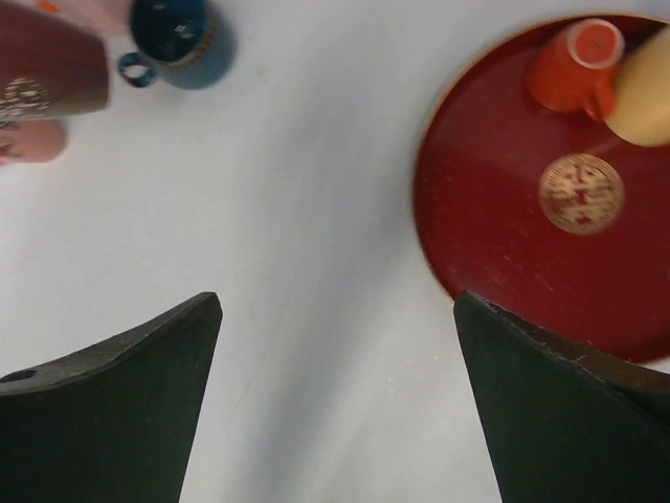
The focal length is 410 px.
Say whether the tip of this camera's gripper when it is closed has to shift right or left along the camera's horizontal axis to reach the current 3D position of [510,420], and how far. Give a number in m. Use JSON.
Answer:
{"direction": "right", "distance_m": 0.044}

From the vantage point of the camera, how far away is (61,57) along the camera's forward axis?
0.221m

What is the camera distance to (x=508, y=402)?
0.104 m

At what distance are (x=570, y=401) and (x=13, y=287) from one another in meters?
0.526

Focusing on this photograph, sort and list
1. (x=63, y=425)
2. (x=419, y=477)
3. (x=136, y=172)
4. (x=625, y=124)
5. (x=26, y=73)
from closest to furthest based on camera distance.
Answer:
(x=63, y=425), (x=26, y=73), (x=625, y=124), (x=419, y=477), (x=136, y=172)

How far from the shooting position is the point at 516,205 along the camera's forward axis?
1.210 feet

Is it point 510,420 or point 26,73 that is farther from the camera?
point 26,73

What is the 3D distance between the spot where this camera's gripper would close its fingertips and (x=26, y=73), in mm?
206

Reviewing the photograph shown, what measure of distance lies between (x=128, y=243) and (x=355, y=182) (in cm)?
23.9

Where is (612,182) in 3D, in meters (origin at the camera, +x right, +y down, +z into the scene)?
(0.243, -0.063, 0.359)

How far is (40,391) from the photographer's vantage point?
6.2 centimetres

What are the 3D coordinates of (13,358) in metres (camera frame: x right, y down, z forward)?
(-0.347, 0.111, 0.429)

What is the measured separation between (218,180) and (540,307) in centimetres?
32.6

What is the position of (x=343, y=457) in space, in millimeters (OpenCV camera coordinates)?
(4, 193, 387)

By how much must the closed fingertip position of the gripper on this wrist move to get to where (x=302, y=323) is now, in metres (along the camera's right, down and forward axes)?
(-0.035, 0.049, 0.244)

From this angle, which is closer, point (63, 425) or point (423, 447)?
point (63, 425)

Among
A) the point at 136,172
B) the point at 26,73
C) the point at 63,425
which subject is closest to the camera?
the point at 63,425

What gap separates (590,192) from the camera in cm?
36.2

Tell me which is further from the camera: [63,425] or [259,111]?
[259,111]

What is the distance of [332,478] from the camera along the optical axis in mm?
388

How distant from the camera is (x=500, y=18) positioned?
1.233 ft

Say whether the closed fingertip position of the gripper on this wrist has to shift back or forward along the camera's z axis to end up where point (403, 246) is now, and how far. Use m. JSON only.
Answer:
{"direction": "forward", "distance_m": 0.233}

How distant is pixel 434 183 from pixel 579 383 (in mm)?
318

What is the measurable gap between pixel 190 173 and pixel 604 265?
39.8cm

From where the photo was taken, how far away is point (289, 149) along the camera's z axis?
396 mm

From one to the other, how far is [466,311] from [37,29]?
0.840ft

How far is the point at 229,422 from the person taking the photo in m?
0.401
